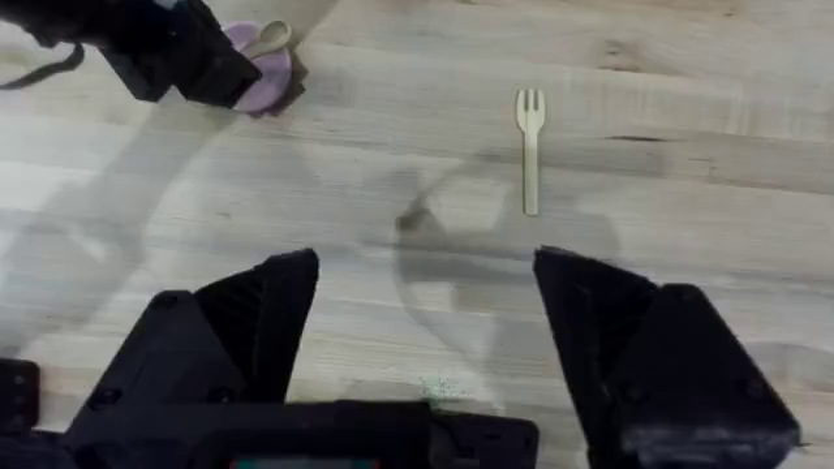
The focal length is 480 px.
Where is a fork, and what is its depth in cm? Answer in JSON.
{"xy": [531, 108], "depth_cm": 42.8}
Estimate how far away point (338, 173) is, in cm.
44.4
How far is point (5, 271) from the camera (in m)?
0.465
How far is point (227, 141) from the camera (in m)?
0.445
